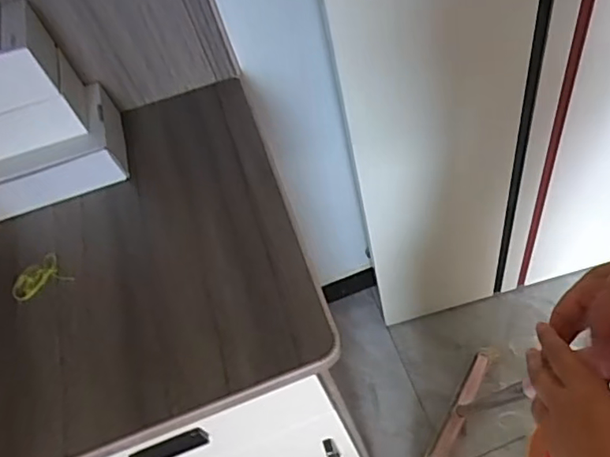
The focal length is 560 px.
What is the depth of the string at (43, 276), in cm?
64.5
